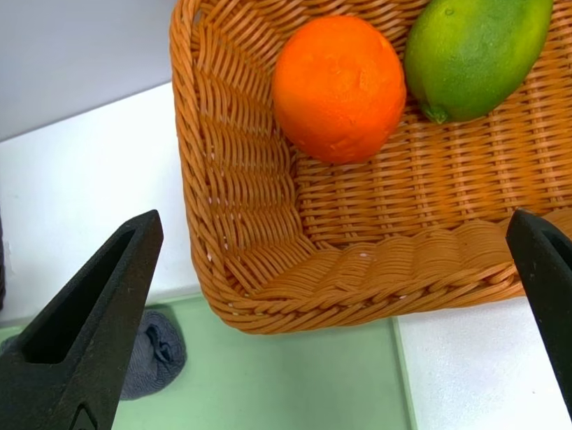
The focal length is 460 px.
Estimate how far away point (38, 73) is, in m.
0.313
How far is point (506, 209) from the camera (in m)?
0.256
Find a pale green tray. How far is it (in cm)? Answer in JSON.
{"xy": [282, 411], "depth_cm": 29.3}
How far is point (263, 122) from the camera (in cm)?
28.5
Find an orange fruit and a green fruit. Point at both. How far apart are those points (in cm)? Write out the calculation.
Orange fruit: at (338, 82), depth ≈ 21.9 cm
Green fruit: at (477, 33), depth ≈ 21.0 cm
Offset in the image plane ≈ 6.7 cm
Depth offset = 21.9 - 21.0 = 0.9 cm
Distance = √(offset in the image plane² + depth offset²) = √(6.7² + 0.9²) = 6.8 cm
